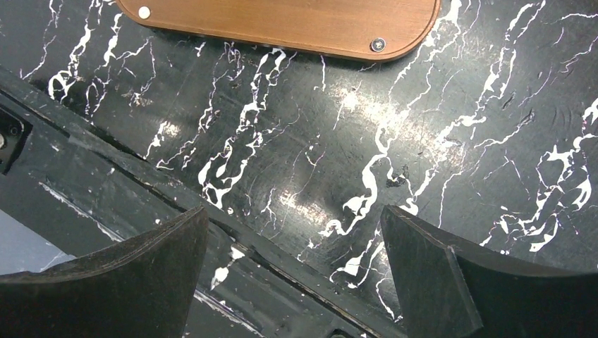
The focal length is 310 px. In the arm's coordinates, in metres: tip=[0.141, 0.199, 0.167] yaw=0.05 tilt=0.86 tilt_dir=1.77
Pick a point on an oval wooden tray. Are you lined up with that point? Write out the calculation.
Oval wooden tray: at (331, 27)
Spot straight below the gripper: (317, 186)
Offset right in the picture ~ 0.016 m
Offset up in the picture ~ 0.140 m
Picture right, in the arm's axes = (cos(yaw), sin(yaw)) = (cos(0.05), sin(0.05)) = (0.999, 0.050)
Picture up, in the arm's axes = (-sin(yaw), cos(yaw)) = (-0.050, 0.999)
Move = offset right * picture right + offset up * picture up = 0.016 * (0.999, 0.050) + 0.140 * (-0.050, 0.999) = (0.009, 0.141) m
Target = tip + move = (0.141, 0.199) + (0.009, 0.141) = (0.150, 0.340) m
Length of the move = sqrt(0.009**2 + 0.141**2) = 0.141 m
Lined up (within 0.02 m)? 0.141 >= 0.02, so no
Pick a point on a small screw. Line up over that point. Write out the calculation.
Small screw: at (379, 44)
Spot straight below the gripper: (317, 186)
Offset right in the picture ~ 0.056 m
Offset up in the picture ~ 0.124 m
Picture right, in the arm's axes = (cos(yaw), sin(yaw)) = (cos(0.05), sin(0.05)) = (0.999, 0.050)
Picture up, in the arm's axes = (-sin(yaw), cos(yaw)) = (-0.050, 0.999)
Move = offset right * picture right + offset up * picture up = 0.056 * (0.999, 0.050) + 0.124 * (-0.050, 0.999) = (0.050, 0.127) m
Target = tip + move = (0.141, 0.199) + (0.050, 0.127) = (0.191, 0.326) m
Length of the move = sqrt(0.050**2 + 0.127**2) = 0.136 m
Lined up before moving (within 0.02 m)? 0.136 >= 0.02, so no
